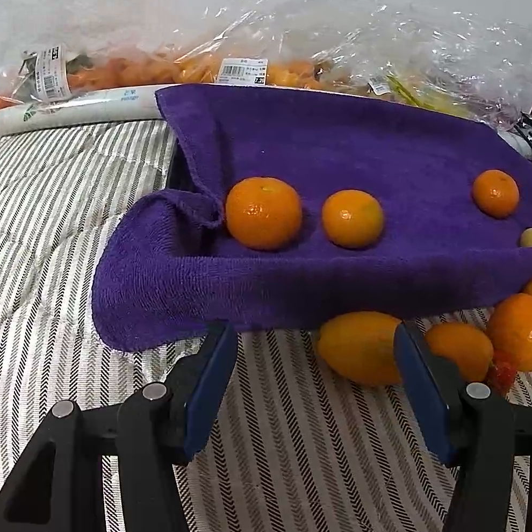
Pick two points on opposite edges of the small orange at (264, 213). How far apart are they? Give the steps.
Actual span ~ 4.0 cm
Endpoints: (225, 213), (301, 213)
Span in the image = 301 - 225 = 76 px
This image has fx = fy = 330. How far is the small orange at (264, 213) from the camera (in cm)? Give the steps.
Distance = focal length * actual span / span in the image = 330 * 4.0 / 76 = 17.4 cm
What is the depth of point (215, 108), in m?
0.250
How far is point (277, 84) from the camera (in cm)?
32.1
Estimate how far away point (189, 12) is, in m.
0.289
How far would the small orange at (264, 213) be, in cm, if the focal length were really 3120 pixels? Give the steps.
Distance = focal length * actual span / span in the image = 3120 * 4.0 / 76 = 164.2 cm
